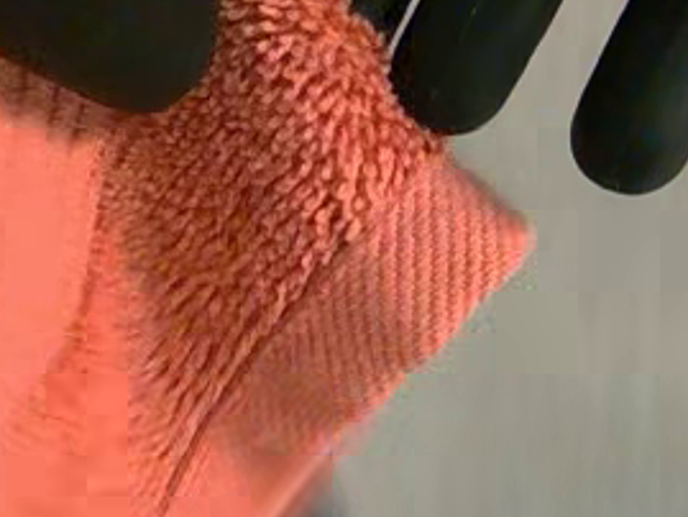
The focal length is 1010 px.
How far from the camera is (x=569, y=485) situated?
64.3cm

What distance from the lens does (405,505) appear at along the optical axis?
2.186 ft

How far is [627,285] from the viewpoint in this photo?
60.4 cm

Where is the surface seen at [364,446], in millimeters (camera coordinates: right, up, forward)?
(13, -119, 660)

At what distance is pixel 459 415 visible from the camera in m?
0.644

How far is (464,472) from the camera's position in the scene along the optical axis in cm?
65.3

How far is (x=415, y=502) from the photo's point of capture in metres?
0.665

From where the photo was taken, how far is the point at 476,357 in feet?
2.071

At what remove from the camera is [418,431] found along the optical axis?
2.136 ft

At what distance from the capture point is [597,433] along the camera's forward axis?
63.2 cm
